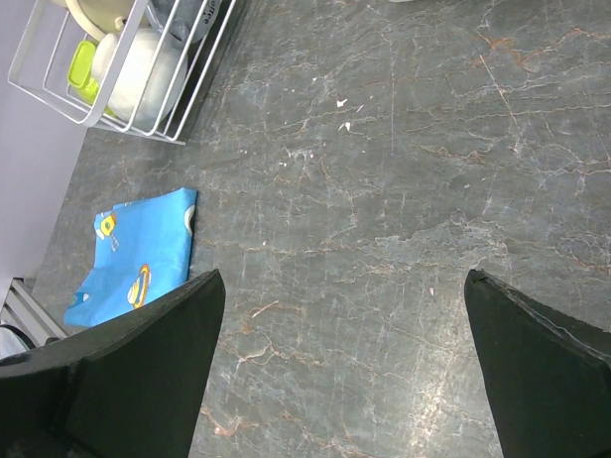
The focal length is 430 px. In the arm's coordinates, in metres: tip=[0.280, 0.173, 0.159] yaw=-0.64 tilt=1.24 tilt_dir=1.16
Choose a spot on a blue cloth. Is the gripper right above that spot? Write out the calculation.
Blue cloth: pixel (144, 230)
Where the gripper would land: (478, 313)
Offset right in the picture ~ -0.365 m
Offset up in the picture ~ 0.110 m
Picture right, in the arm's axes = (cos(yaw), sin(yaw)) = (cos(-0.64), sin(-0.64)) = (0.802, -0.597)
Picture up, in the arm's axes = (-sin(yaw), cos(yaw)) = (0.597, 0.802)
Move = offset right * picture right + offset up * picture up = -0.365 * (0.802, -0.597) + 0.110 * (0.597, 0.802) = (-0.227, 0.306) m
New position = tip + move = (0.280, 0.173) + (-0.227, 0.306) = (0.053, 0.479) m
Length of the move = sqrt((-0.227)**2 + 0.306**2) = 0.381 m
Lined up (within 0.02 m)? 0.381 >= 0.02, so no
